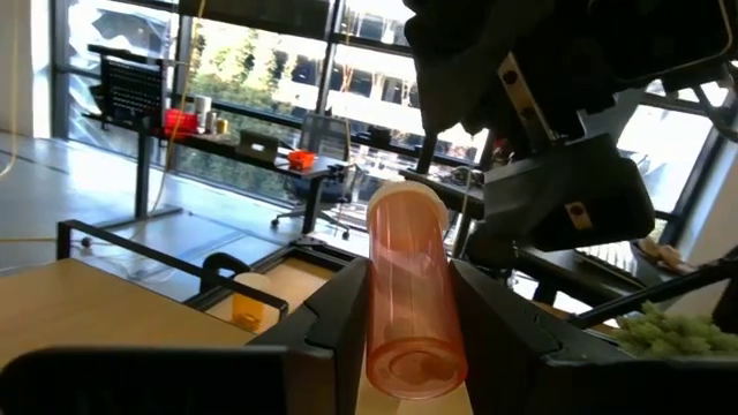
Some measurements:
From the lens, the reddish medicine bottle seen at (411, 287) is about 96 millimeters away.
